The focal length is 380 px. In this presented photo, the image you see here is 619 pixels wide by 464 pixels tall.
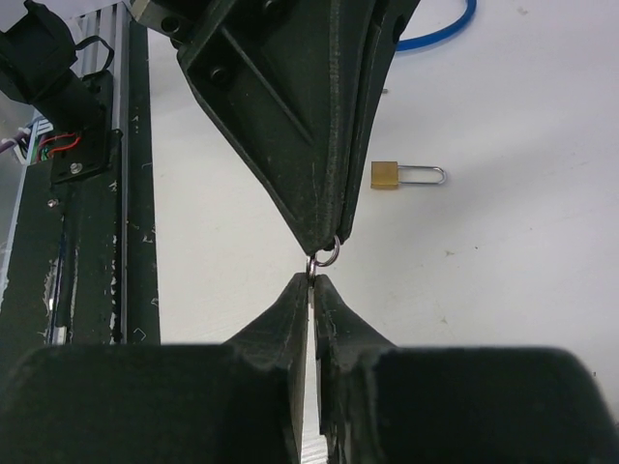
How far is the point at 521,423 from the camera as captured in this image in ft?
0.10

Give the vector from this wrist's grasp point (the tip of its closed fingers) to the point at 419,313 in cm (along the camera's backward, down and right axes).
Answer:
(-15.9, 4.4, 8.7)

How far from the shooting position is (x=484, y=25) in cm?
46.9

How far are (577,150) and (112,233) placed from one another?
0.48 meters

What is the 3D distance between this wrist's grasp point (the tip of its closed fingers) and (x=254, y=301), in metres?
0.20

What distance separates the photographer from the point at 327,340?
0.08 m

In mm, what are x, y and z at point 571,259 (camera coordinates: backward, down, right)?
(-309, 19, 213)

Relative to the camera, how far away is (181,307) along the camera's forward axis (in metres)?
0.35

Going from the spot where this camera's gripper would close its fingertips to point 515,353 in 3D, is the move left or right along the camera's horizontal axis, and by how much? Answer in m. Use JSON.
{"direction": "right", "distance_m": 0.019}

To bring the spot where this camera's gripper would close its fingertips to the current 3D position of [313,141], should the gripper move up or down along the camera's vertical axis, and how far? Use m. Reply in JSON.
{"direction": "up", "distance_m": 0.049}

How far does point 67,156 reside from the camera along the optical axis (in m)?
0.46

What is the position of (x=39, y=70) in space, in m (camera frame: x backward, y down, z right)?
(-0.400, -0.178, -0.293)

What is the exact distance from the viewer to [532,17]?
0.46 meters

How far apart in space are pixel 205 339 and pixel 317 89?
26.7cm

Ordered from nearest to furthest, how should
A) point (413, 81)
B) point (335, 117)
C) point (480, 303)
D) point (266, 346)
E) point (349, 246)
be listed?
1. point (266, 346)
2. point (335, 117)
3. point (480, 303)
4. point (349, 246)
5. point (413, 81)

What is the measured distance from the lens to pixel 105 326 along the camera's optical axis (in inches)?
13.75

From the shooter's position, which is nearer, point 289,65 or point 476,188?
point 289,65

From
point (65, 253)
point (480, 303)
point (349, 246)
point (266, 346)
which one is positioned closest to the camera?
point (266, 346)

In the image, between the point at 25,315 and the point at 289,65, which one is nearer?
the point at 289,65

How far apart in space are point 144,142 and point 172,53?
17.4cm

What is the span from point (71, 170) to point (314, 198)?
1.451ft

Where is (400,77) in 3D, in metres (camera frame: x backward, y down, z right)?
(-0.448, -0.189, 0.105)

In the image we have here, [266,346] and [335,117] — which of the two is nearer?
[266,346]

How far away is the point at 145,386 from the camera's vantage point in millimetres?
32

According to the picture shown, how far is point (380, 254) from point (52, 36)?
1.358 feet

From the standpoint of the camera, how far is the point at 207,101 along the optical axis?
0.441ft
